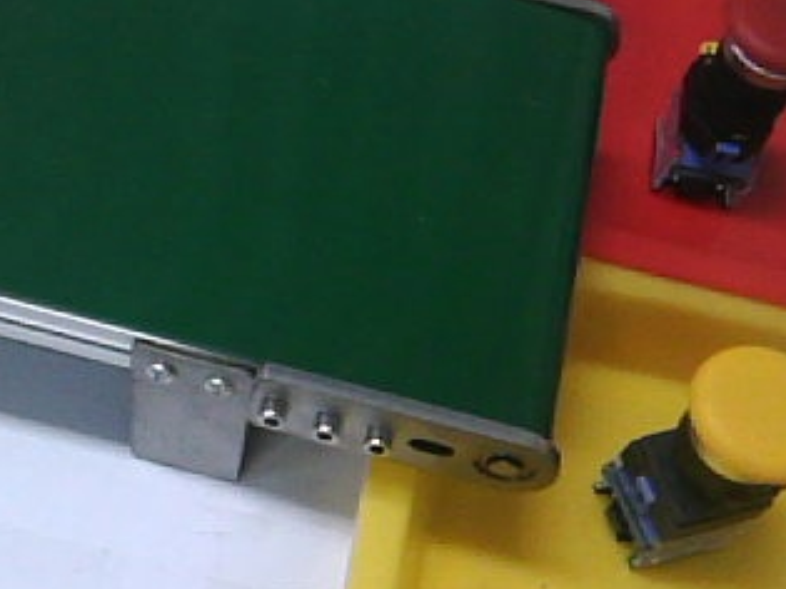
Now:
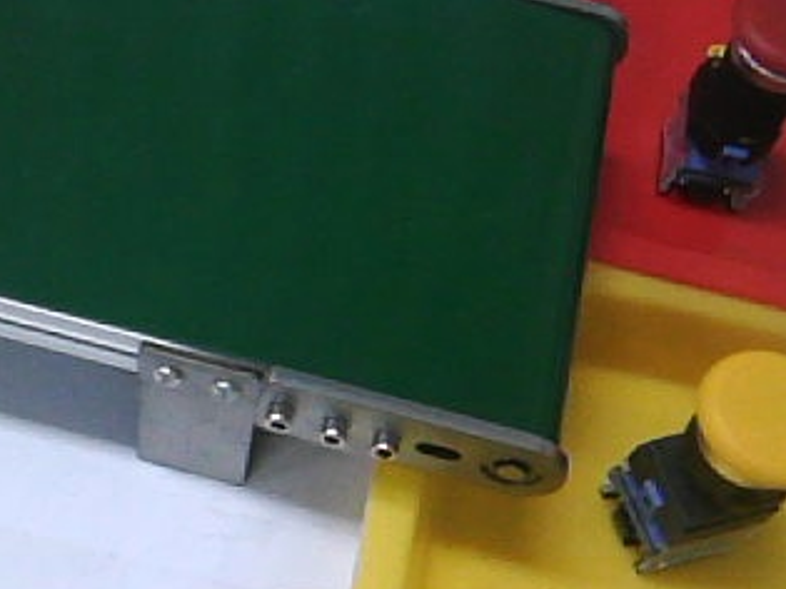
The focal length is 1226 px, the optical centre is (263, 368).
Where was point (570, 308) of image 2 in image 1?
[563, 304]
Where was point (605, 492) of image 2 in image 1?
[598, 488]
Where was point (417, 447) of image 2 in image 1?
[410, 444]
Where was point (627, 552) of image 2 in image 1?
[620, 548]
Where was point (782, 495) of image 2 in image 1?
[774, 490]
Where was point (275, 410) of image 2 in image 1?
[268, 407]
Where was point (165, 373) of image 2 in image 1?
[159, 369]
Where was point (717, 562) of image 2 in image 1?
[710, 558]
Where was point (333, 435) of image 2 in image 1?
[325, 431]
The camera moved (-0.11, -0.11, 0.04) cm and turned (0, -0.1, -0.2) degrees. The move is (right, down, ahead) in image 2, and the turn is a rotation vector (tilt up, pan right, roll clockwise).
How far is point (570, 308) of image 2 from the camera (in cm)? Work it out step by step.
Match in image 1: (563, 304)
Lens distortion: small
With the camera's turn undone = (563, 304) rotated by (0, 0.1, 0.2) degrees = (565, 305)
Disparity in x = 565 − 570 = -5 px, too small to triangulate
Estimated depth ≈ 32.7 cm
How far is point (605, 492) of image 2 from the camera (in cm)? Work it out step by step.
Match in image 1: (598, 488)
Lens distortion: small
With the camera's turn undone = (598, 488) rotated by (0, 0.1, 0.2) degrees = (600, 489)
Disparity in x = 600 − 605 = -5 px, too small to triangulate
Estimated depth ≈ 37.1 cm
